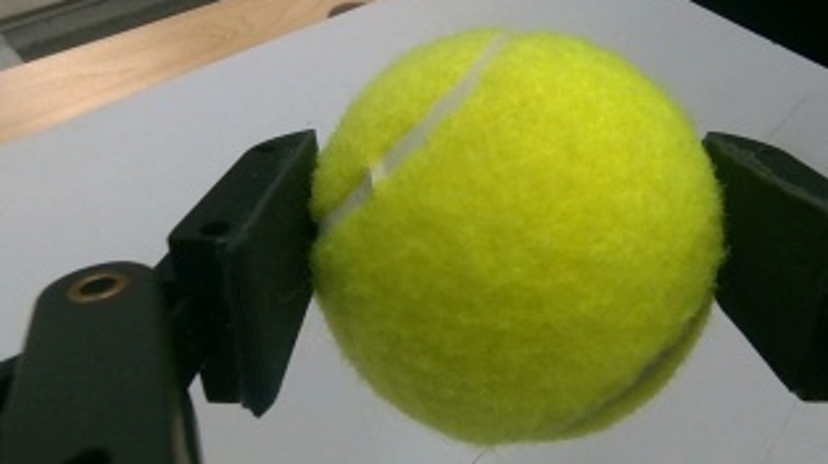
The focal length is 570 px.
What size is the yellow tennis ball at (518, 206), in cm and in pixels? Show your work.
True size ≈ 6.4 cm
Opposite edges: (518, 32), (518, 441)
Size in the image = 441 - 32 = 409 px
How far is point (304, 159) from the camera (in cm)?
9.9
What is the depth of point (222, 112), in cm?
35.2
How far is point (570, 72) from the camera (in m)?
0.086
